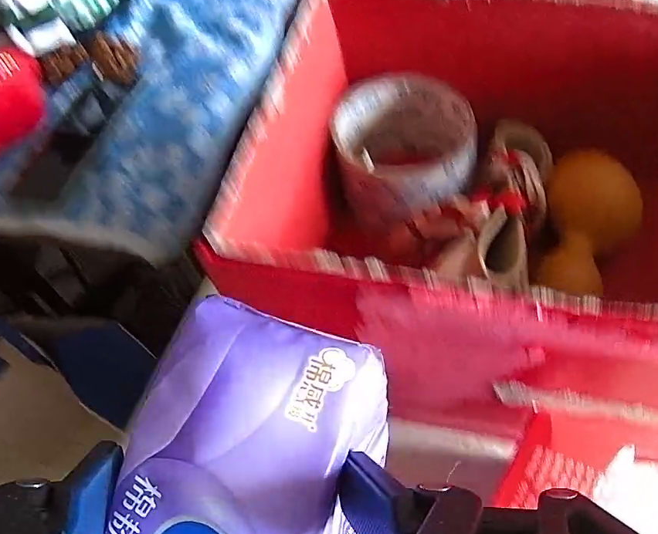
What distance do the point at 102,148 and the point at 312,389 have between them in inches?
16.12

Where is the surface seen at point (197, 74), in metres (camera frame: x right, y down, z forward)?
(-0.114, -0.177, 0.494)

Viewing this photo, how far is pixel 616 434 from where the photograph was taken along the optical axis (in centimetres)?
21.9

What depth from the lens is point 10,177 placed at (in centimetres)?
45.6

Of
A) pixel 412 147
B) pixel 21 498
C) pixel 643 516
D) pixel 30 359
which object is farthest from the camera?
pixel 30 359

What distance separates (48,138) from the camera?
0.477 m

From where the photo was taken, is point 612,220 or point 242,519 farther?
point 612,220

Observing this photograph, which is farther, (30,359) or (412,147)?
(30,359)

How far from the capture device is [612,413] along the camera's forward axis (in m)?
0.203

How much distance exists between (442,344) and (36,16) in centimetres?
54.5

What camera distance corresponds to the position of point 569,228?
28.6cm

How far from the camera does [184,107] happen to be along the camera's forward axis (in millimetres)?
469

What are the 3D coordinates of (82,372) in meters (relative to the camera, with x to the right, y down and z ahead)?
(-0.380, 0.161, 0.823)

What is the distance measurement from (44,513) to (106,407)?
82.9cm

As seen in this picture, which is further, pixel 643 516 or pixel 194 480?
pixel 643 516

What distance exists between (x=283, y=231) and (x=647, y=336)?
159 millimetres

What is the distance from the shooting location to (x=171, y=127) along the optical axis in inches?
18.02

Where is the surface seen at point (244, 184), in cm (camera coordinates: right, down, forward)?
(-3.0, -3.1, 20.8)

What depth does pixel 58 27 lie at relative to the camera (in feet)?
1.735

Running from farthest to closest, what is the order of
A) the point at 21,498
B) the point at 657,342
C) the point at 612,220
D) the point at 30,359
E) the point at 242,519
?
the point at 30,359, the point at 612,220, the point at 657,342, the point at 242,519, the point at 21,498

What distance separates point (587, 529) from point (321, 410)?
0.058m

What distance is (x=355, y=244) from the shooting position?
32.7 cm

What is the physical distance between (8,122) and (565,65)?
0.468 meters
